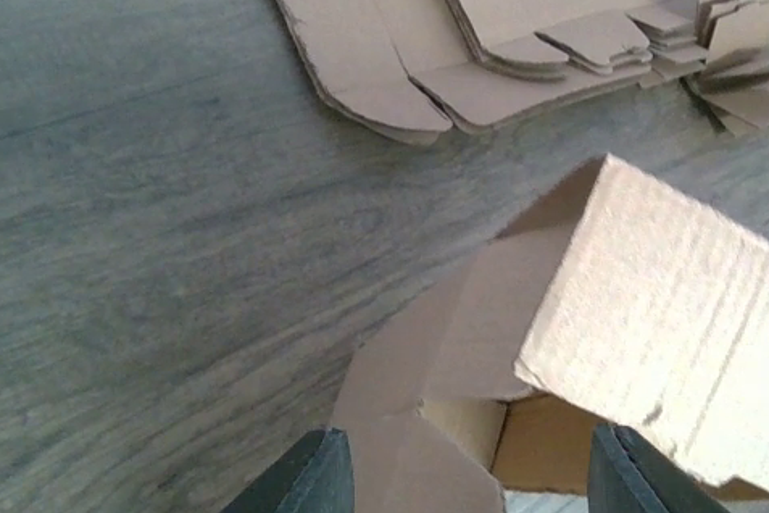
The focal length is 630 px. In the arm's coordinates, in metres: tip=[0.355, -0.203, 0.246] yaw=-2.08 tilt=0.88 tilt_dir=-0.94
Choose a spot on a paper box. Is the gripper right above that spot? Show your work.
Paper box: at (624, 305)
Going straight down, the gripper lands at: (247, 461)
Gap right in the image: about 0.038 m
Gap up in the image: about 0.030 m
Image right, in the arm's axes = (cos(yaw), sin(yaw)) = (cos(-2.08), sin(-2.08)) = (-0.487, -0.873)
Image up, in the arm's axes = (-sin(yaw), cos(yaw)) = (0.873, -0.487)
Move = gap right * image right + gap up * image up = 0.038 * (-0.487, -0.873) + 0.030 * (0.873, -0.487) = (0.008, -0.048) m
Goal = tip + move = (0.355, -0.203) + (0.008, -0.048) = (0.363, -0.251) m
Distance to move = sqrt(0.008^2 + (-0.048)^2) = 0.049 m
Lined up (within 0.02 m)? 0.049 >= 0.02, so no
